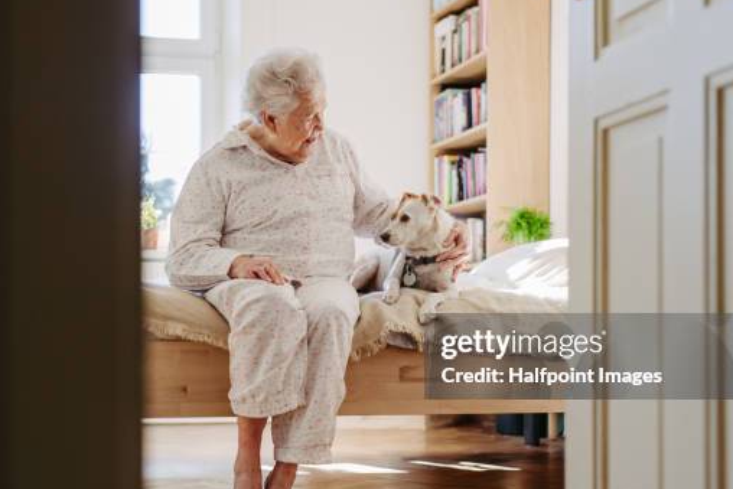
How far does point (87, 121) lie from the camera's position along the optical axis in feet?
1.19

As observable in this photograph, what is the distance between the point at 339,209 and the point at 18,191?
258 centimetres

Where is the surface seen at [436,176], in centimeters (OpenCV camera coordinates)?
(35, -34, 538)

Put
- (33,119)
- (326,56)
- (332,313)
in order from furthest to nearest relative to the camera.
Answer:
(326,56), (332,313), (33,119)

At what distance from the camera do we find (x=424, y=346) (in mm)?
2948

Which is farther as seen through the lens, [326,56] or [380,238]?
[326,56]

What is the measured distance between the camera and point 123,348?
1.21 feet

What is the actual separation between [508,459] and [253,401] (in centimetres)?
159

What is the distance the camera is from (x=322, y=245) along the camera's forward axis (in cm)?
290

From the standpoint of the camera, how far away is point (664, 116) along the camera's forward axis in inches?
62.9

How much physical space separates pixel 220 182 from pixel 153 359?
0.50 m

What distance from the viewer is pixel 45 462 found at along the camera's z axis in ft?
1.19

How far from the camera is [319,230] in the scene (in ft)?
9.50

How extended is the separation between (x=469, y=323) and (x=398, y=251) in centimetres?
31

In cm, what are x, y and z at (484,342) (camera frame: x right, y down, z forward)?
(32, 27, 298)

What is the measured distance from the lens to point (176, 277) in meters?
2.86

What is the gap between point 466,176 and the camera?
16.7 ft

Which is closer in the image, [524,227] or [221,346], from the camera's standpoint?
[221,346]

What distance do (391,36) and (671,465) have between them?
13.5 feet

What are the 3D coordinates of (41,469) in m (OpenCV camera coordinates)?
(-0.11, 0.08, 0.36)

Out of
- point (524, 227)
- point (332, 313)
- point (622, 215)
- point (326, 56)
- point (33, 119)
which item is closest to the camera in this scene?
point (33, 119)

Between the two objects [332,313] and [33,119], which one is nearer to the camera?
[33,119]

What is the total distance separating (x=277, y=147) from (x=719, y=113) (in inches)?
63.3
